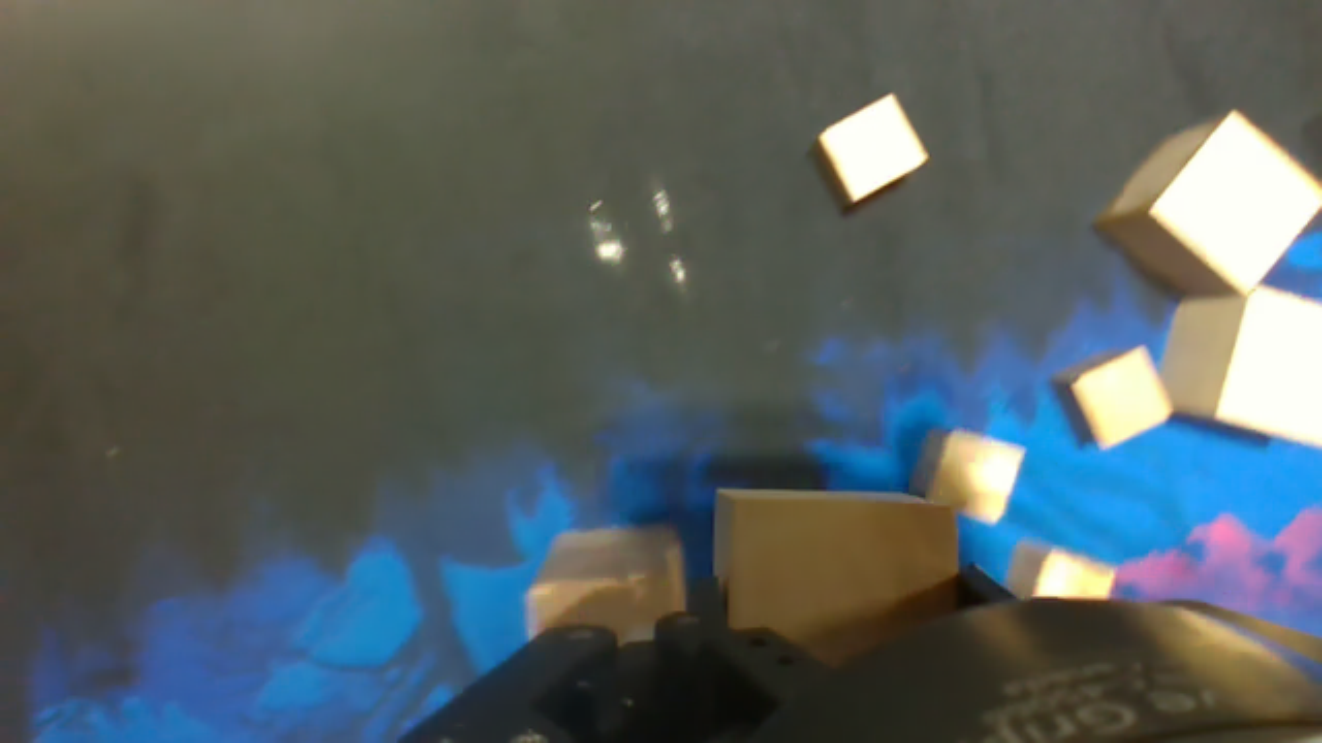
> What's the grasp width for the cube @ x=870, y=143? Roughly is fine.
35 millimeters or so.
> I'm wondering how far the small block @ x=965, y=473 is from the cube @ x=870, y=143. Roughly is fine.
Straight line: 135 millimeters.
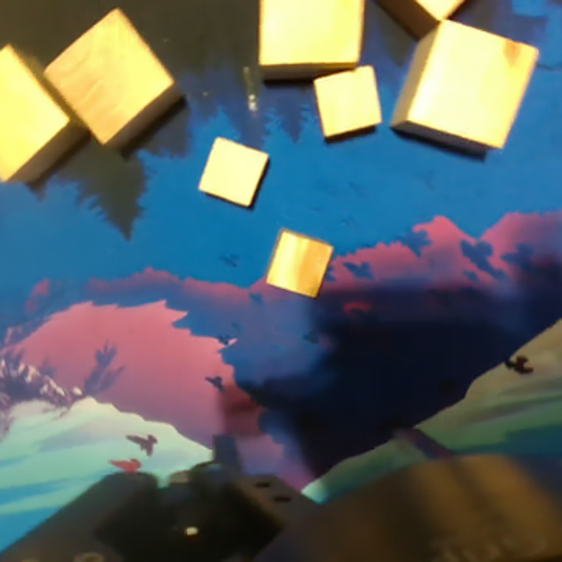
> What's the grasp width for the small block @ x=238, y=163? Roughly is fine.
30 millimeters or so.
